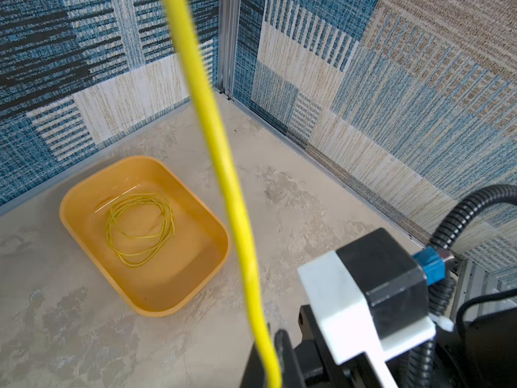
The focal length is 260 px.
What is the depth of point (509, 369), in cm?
12.5
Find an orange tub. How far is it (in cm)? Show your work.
Pixel: (158, 287)
Opposite edges: (95, 173), (199, 290)
Size in pixels = √((199 - 95)² + (290 - 173)²) = 157 px
True size ≈ 24.3 cm
Depth = focal length × true size / size in pixels = 260 × 24.3 / 157 = 40.2 cm
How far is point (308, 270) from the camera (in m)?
0.110
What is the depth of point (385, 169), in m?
0.577
